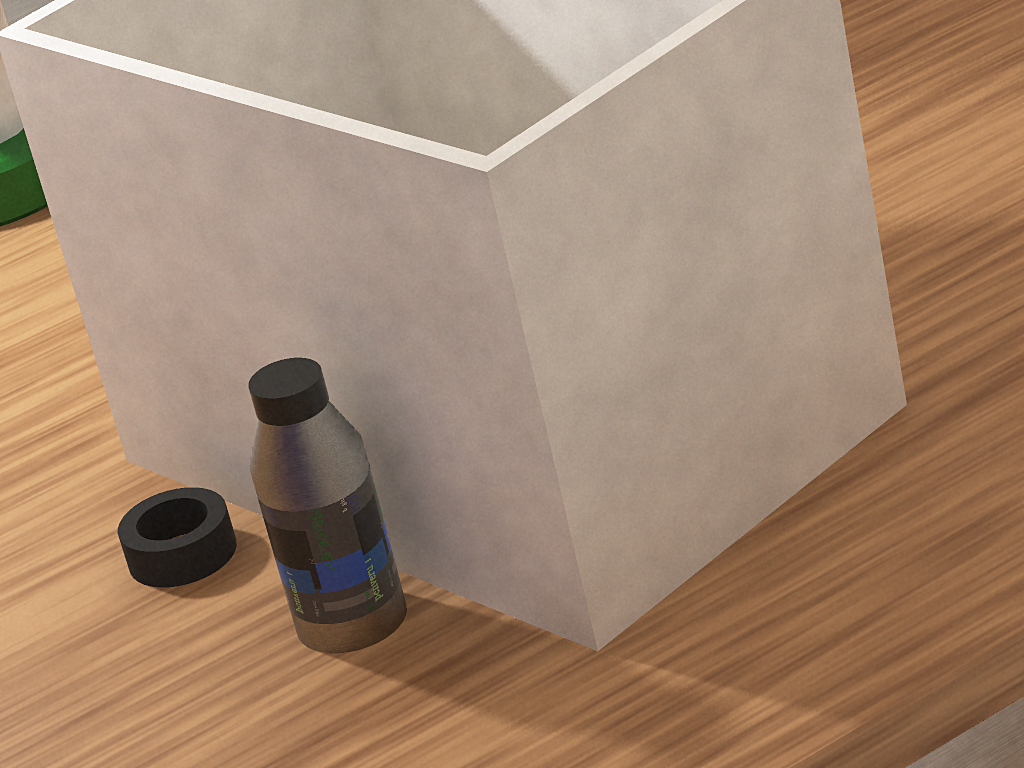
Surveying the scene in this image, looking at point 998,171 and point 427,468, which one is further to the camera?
point 998,171

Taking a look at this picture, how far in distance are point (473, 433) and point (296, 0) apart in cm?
29.9

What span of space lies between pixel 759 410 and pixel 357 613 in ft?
0.605

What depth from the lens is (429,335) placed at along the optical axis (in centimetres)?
131.1

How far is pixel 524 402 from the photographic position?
4.226 ft

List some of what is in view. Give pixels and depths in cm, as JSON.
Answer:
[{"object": "bottle", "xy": [322, 512], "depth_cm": 134.0}]

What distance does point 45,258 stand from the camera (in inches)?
68.20

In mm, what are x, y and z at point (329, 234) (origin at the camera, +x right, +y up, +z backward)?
(-72, 59, -1325)

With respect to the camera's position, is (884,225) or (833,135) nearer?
(833,135)

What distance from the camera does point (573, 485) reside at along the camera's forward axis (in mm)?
1306

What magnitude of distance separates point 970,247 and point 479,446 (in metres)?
0.331

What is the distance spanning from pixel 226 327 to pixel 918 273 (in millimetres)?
333

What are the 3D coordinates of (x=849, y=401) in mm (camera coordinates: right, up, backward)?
(143, -7, -1420)

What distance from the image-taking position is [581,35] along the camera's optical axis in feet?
4.802

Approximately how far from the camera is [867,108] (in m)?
1.691

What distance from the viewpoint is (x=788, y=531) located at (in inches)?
54.55

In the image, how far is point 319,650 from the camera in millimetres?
1379

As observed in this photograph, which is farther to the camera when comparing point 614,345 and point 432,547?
point 432,547
